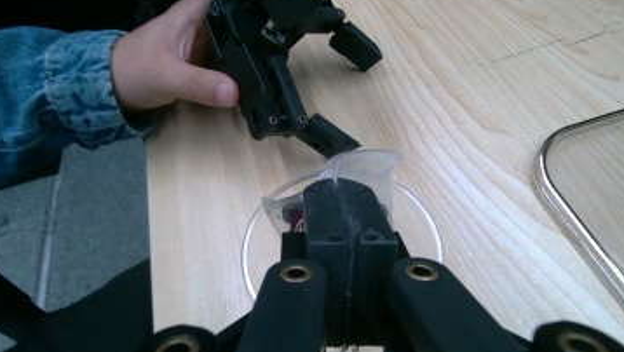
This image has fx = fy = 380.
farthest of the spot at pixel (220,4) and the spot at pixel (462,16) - The spot at pixel (462,16)
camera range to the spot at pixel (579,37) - 31.1cm
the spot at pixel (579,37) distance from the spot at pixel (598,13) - 3.7cm
